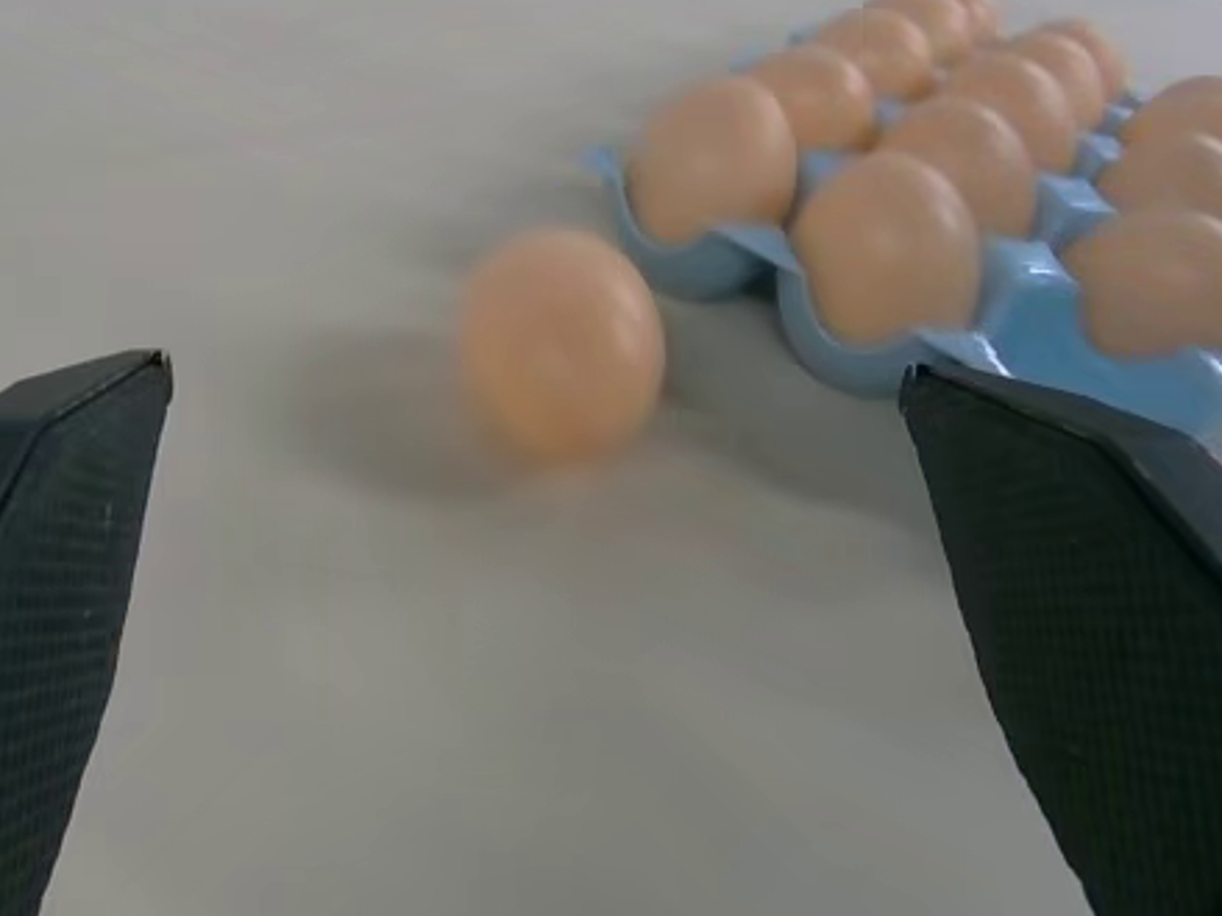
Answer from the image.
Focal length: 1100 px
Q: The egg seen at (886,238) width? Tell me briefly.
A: The egg seen at (886,238) measures 0.035 m across.
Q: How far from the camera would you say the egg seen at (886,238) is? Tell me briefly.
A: The egg seen at (886,238) has a depth from the camera of 0.226 m.
